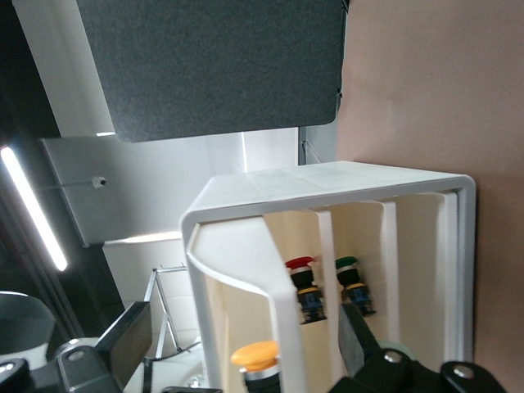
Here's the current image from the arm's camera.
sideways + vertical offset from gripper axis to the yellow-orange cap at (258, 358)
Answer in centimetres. The alignment correction needed for the yellow-orange cap at (258, 358) in the gripper's frame is 0.4 cm right and 9.7 cm down.
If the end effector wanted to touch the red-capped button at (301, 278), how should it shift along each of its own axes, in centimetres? It's 5.5 cm right, 5.4 cm down and 22.1 cm forward.
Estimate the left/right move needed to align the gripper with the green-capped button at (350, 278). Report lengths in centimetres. Should be 12.8 cm right.
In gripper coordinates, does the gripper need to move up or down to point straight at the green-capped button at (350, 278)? Go down.
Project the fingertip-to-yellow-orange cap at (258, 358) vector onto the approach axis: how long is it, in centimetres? 12.4 cm along the approach axis.
